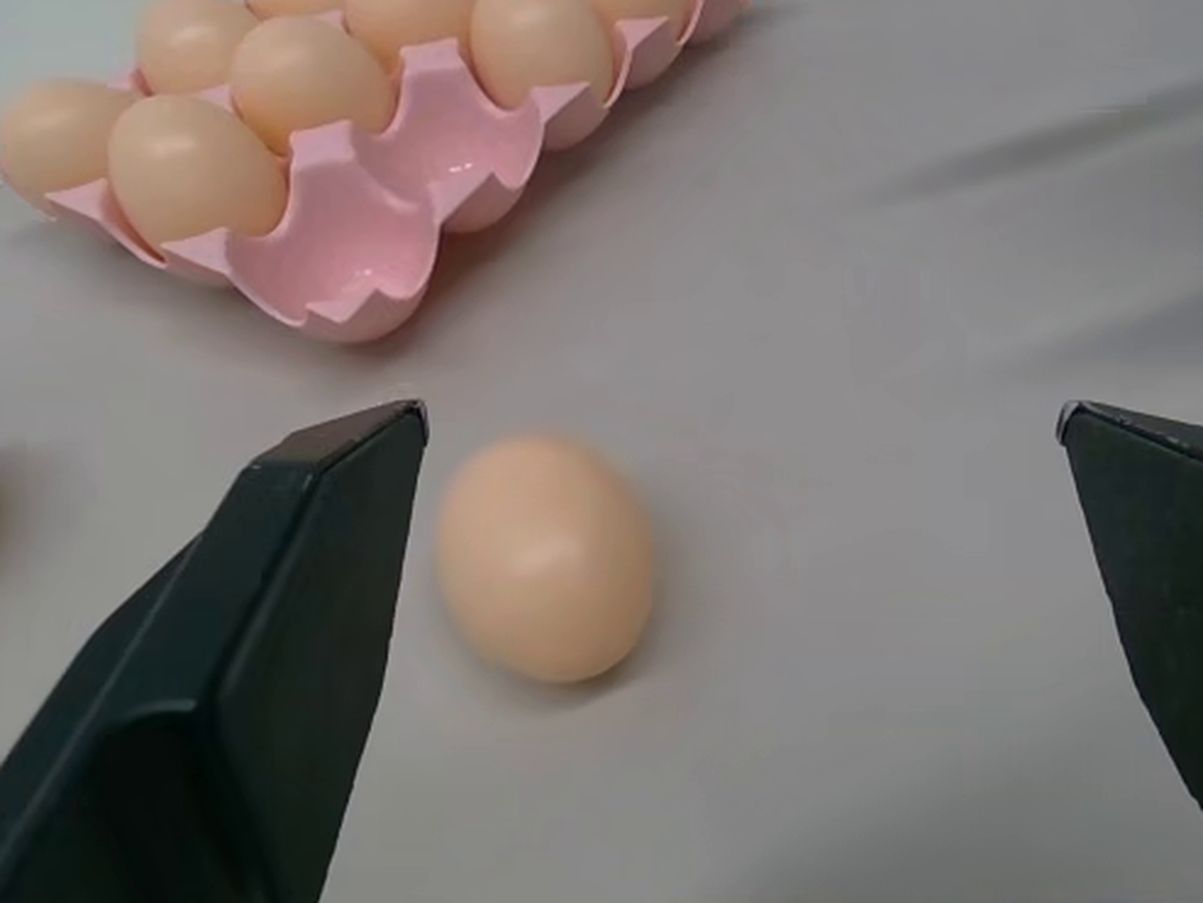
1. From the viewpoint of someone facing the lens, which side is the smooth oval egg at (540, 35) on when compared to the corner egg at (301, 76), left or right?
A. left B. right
A
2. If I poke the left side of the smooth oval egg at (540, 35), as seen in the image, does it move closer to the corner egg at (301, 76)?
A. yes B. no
B
